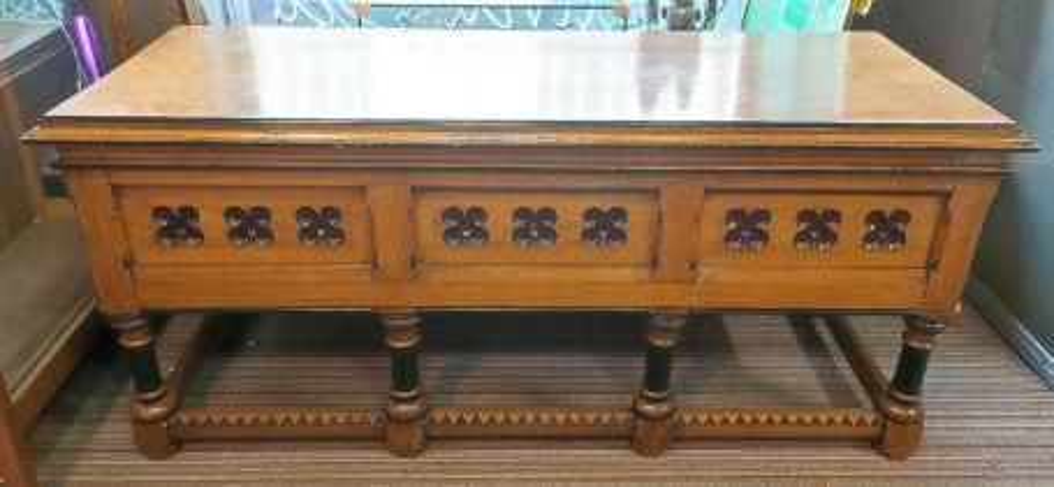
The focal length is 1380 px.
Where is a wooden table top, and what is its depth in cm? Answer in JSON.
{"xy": [524, 91], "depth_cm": 284.2}
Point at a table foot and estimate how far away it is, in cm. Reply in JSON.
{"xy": [147, 388], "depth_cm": 301.6}
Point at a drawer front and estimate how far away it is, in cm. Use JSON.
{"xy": [246, 226], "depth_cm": 281.0}
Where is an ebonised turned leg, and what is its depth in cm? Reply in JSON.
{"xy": [909, 388], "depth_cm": 305.4}
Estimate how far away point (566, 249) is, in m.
2.823
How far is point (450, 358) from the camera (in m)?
3.504
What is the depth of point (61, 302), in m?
3.288
